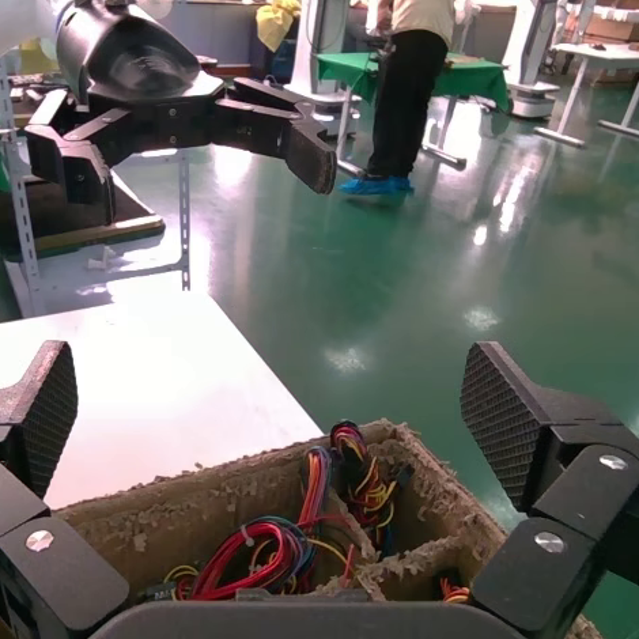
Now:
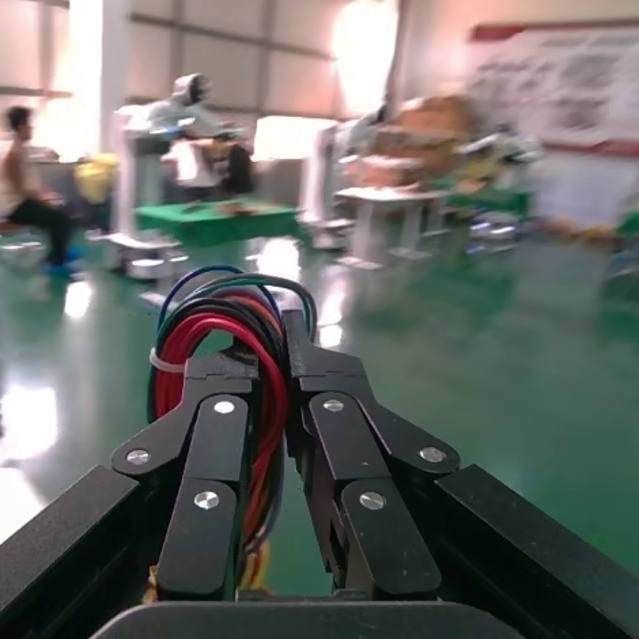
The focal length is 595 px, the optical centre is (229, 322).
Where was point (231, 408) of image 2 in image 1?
moved
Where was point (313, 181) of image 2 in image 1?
[521, 34]
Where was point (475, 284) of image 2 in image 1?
out of view
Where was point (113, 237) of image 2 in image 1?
[288, 88]
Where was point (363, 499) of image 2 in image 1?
on the gripper
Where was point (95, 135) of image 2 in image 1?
out of view
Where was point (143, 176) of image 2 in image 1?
[325, 20]
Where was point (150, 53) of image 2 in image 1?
out of view
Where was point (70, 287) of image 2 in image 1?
hidden
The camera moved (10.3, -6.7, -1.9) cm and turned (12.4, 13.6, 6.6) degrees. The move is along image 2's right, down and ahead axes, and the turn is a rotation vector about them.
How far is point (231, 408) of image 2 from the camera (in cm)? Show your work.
Match in image 1: it moved, so can't triangulate
Depth by eye: about 11.5 cm
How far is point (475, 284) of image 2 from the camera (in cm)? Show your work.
Match in image 1: out of view, so can't triangulate
Depth by eye: about 426.2 cm
